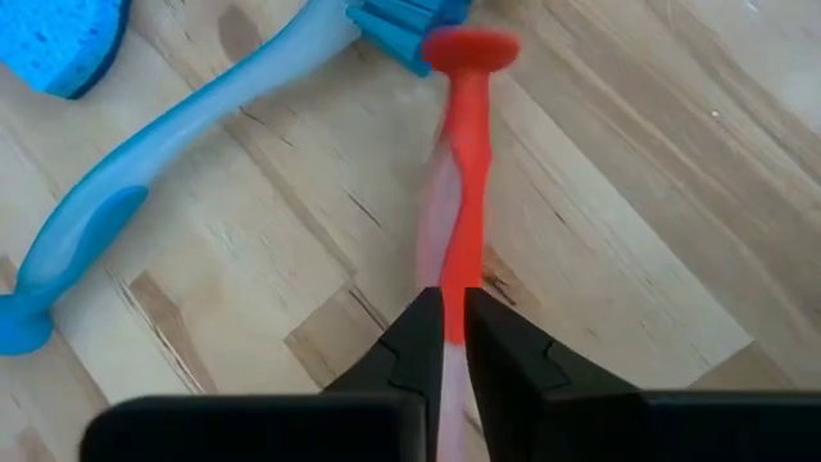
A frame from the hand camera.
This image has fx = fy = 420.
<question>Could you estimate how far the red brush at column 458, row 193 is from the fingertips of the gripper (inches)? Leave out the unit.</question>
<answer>1.7</answer>
